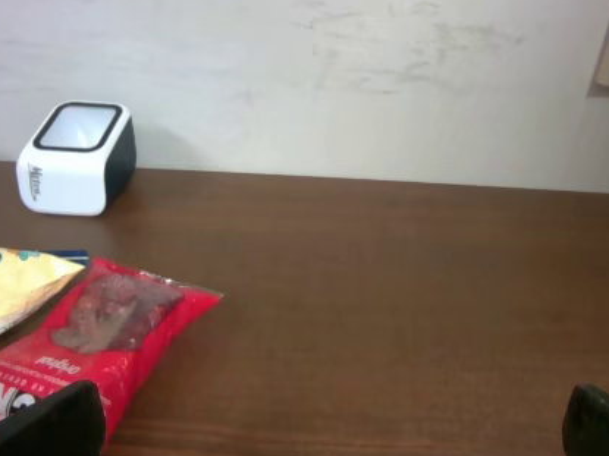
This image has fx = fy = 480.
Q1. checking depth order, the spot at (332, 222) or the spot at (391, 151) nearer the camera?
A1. the spot at (332, 222)

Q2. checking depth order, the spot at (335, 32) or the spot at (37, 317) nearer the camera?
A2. the spot at (37, 317)

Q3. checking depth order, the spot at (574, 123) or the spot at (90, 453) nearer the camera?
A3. the spot at (90, 453)

